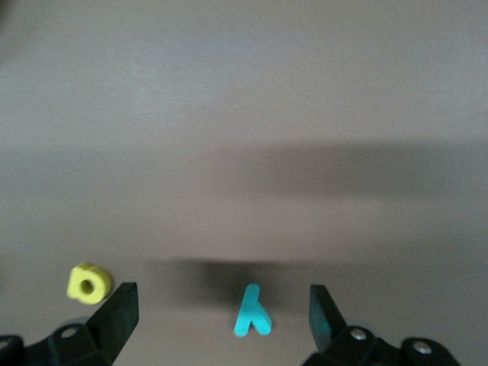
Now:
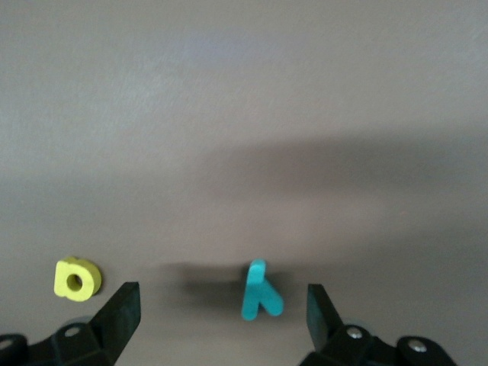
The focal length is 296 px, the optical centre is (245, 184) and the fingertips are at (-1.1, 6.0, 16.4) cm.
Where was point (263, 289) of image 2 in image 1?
[256, 309]
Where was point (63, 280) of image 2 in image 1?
[77, 285]
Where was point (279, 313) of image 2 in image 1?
[267, 333]
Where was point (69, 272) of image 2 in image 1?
[82, 278]
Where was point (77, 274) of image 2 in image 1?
[90, 279]
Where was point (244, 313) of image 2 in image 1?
[236, 330]
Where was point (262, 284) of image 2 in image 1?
[255, 305]
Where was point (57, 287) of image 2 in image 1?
[71, 290]
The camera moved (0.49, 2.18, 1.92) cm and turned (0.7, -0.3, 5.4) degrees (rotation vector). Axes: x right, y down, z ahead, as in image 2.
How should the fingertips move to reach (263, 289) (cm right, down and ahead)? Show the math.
Same point in image 1: (256, 309)
Lens distortion: small
Corrected for the turn = (256, 309) rotated by (-0.7, 0.3, -5.4) degrees = (270, 312)
Disparity in y = 312 - 289 = 23 px
Pixels from centre = 312 - 184 = 128 px
Depth = (focal length * move down - pixels from centre * move ahead) / disparity = (296 * 2.18 - 128 * 1.92) / 23 = (645.28 - 245.76) / 23 = 399.52 / 23 = 17.4 cm
Right of the camera = (x - centre x) * depth / focal length = (263 - 245) * 17.4 / 296 = 1.1 cm
Down from the camera = (y - centre y) * depth / focal length = (289 - 184) * 17.4 / 296 = 6.2 cm
Offset = (right, down, depth) - fingertips = (1.1, 6.2, 17.4) - (-1.1, 6.0, 16.4) = (2.2, 0.2, 1.0) cm
Would the fingertips close on that exact spot? maybe
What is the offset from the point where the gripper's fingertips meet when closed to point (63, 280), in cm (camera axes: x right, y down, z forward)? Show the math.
Same point in image 1: (77, 285)
Lens distortion: small
Corrected for the turn = (77, 285) rotated by (-0.7, 0.3, -5.4) degrees = (89, 304)
Disparity in x = 89 - 63 = 26 px
Pixels from centre = 89 - 245 = -156 px
Depth = (focal length * move right - pixels from centre * move ahead) / disparity = (296 * 0.49 - (-156) * 1.92) / 26 = (145.04 - (-299.52)) / 26 = 444.56 / 26 = 17.1 cm
Right of the camera ≈ -10.7 cm
Down from the camera ≈ 5.7 cm
Offset = (right, down, depth) - fingertips = (-10.7, 5.7, 17.1) - (-1.1, 6.0, 16.4) = (-9.6, -0.3, 0.7) cm
Would the fingertips close on that exact spot? no
